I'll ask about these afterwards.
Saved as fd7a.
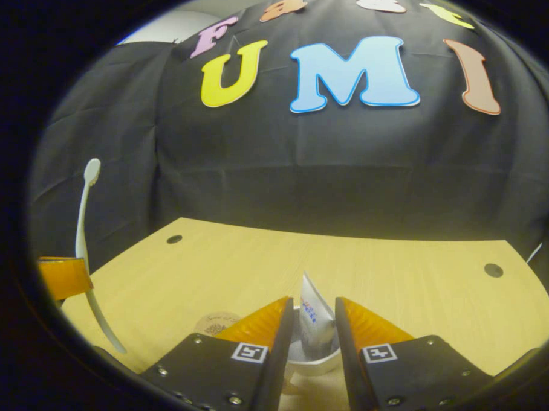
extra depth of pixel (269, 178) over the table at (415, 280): 376 millimeters
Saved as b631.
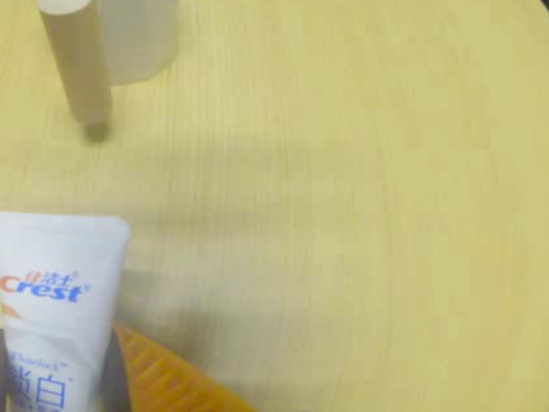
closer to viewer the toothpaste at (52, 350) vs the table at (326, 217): the toothpaste
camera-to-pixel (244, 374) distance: 190 millimeters
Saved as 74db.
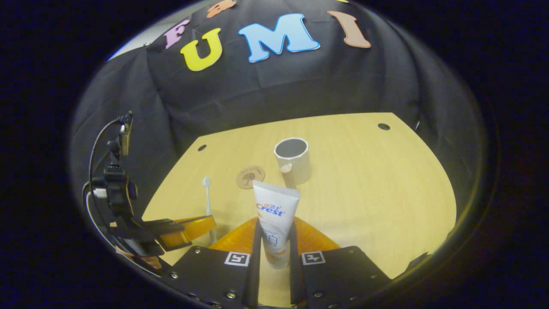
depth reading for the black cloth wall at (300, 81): 563 millimeters
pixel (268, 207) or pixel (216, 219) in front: pixel (268, 207)
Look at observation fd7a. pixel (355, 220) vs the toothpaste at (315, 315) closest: the toothpaste at (315, 315)
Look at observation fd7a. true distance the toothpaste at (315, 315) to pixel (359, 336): 36 millimeters
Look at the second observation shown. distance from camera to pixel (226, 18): 258 millimeters
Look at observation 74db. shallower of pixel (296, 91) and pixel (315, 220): pixel (315, 220)
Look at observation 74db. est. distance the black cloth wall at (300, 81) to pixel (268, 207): 663 millimeters
